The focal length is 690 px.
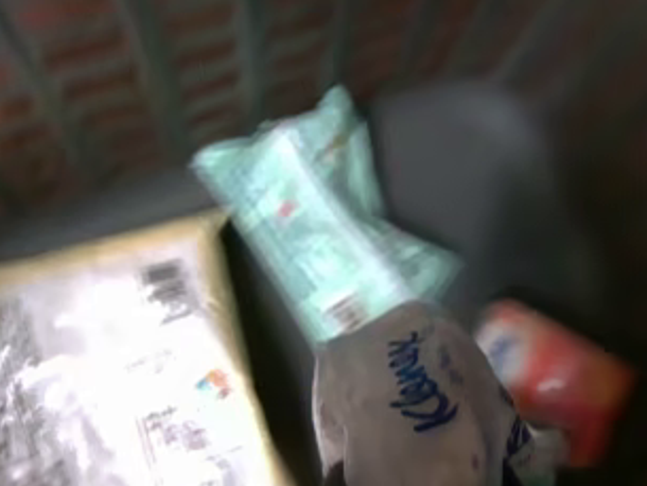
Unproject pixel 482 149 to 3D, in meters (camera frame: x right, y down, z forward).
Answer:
(0.085, -0.050, 0.361)

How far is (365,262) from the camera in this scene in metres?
0.31

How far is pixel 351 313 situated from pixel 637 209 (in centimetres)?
14.1

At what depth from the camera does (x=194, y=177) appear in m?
0.34

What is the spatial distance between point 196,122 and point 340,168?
0.07 m

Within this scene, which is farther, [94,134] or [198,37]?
[94,134]

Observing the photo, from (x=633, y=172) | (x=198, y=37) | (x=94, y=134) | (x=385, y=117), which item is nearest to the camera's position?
(x=198, y=37)

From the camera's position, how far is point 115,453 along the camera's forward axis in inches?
10.90

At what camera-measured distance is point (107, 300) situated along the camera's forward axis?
11.39 inches

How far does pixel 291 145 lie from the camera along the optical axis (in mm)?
316

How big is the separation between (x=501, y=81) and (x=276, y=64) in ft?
0.44

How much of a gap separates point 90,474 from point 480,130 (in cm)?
24.5

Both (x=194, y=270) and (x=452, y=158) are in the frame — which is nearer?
(x=194, y=270)

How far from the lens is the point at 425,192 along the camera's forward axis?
0.35 metres

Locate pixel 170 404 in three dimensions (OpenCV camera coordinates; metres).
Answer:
(-0.060, 0.064, 0.281)

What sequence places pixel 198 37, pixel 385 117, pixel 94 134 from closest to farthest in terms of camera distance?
pixel 198 37 < pixel 94 134 < pixel 385 117

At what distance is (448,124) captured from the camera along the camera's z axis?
0.36m

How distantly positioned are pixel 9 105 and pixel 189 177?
0.10 meters

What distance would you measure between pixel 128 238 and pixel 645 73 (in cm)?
22.8

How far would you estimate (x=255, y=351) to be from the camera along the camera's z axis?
32.7cm

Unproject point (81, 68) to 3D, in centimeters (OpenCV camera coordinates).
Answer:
(-7.6, -5.6, 23.2)

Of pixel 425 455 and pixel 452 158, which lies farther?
pixel 452 158

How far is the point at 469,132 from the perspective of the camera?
362 mm
